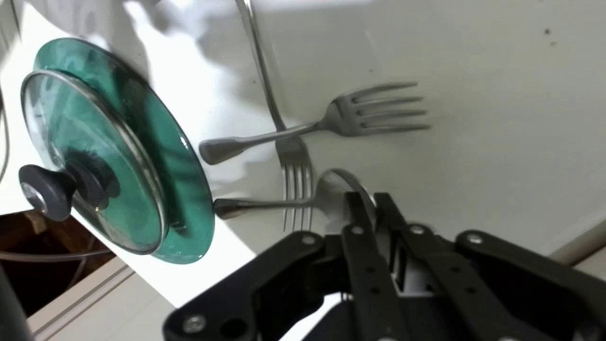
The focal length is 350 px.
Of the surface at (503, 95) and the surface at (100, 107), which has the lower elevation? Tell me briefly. Of the surface at (503, 95) and the surface at (100, 107), the surface at (503, 95) is lower.
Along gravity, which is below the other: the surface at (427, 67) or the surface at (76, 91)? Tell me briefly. Of the surface at (427, 67) and the surface at (76, 91), the surface at (427, 67) is lower.
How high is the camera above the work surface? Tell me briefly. The camera is 16.3 cm above the work surface.
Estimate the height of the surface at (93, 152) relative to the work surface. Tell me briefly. Relative to the work surface, the height of the surface at (93, 152) is 2.7 cm.
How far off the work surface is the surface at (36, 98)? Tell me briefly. Relative to the work surface, the height of the surface at (36, 98) is 2.6 cm.
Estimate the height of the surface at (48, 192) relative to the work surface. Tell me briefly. Measured up from the work surface, the surface at (48, 192) is at 7.2 cm.
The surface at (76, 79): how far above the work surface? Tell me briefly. Relative to the work surface, the height of the surface at (76, 79) is 1.9 cm.
